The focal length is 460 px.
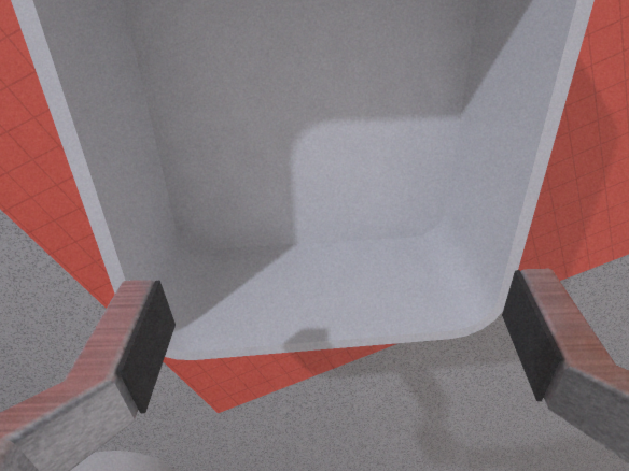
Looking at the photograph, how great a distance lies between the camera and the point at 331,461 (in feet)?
1.30

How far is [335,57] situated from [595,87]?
0.434 ft

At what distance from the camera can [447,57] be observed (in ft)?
0.67

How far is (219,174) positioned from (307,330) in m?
0.09

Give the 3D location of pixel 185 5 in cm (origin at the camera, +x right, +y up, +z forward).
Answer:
(-5.2, 9.4, 18.7)

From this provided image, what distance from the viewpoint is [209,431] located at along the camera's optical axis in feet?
1.17

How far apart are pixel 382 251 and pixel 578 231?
0.414ft

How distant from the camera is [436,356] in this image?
328 mm

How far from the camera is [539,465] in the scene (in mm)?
428

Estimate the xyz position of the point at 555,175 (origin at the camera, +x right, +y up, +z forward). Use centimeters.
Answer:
(13.5, 3.3, 24.7)

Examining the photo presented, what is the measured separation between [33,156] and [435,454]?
1.243 ft

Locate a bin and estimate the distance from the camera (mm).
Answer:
[308,139], 223 mm

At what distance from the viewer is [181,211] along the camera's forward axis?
24.1cm

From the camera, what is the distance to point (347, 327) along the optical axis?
204 mm

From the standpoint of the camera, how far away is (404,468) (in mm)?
411
